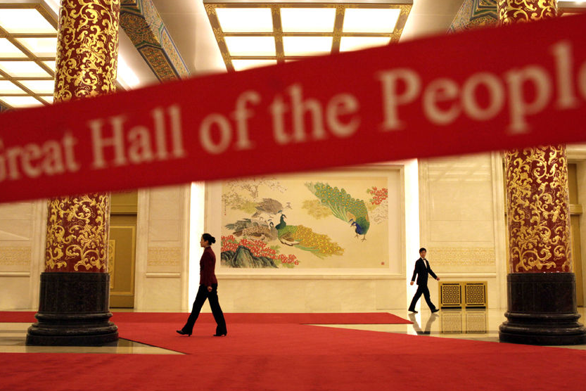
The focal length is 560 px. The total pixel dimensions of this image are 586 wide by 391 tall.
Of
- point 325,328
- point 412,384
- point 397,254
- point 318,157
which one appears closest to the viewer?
point 318,157

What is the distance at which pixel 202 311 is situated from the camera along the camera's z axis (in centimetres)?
1153

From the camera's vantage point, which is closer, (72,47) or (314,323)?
(72,47)

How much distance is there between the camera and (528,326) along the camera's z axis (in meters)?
5.66

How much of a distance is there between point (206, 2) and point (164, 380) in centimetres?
561

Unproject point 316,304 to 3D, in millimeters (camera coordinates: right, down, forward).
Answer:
(512, 2327, 11975)

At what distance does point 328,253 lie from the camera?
12273 millimetres

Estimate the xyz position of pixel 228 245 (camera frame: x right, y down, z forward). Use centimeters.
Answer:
(-142, 109, 1231)

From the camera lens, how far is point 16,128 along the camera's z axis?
3.37ft

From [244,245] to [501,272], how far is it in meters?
5.53

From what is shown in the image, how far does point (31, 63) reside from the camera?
9.73 metres

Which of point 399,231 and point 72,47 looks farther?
point 399,231

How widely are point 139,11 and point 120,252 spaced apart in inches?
261

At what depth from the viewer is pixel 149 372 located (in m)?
3.96

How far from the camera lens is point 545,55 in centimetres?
84

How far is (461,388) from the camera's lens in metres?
3.38

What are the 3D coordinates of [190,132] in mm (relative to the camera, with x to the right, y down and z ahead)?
(-171, -106, 939)

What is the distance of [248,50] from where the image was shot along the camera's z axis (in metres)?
9.53

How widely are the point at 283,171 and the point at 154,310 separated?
447 inches

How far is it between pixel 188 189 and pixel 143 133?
11065 mm

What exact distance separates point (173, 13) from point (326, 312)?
656cm

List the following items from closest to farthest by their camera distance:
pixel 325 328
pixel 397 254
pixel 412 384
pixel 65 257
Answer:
pixel 412 384
pixel 65 257
pixel 325 328
pixel 397 254

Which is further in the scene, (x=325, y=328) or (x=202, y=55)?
(x=202, y=55)
